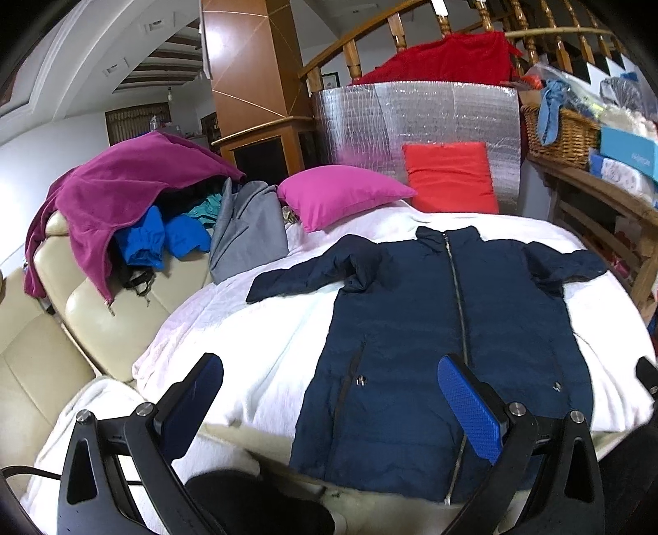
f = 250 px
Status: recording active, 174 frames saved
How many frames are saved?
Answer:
174 frames are saved.
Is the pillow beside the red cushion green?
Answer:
No, it is pink.
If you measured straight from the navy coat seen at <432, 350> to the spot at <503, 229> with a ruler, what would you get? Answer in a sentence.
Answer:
That's roughly 63.9 cm.
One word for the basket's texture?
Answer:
Woven
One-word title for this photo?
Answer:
Laundry
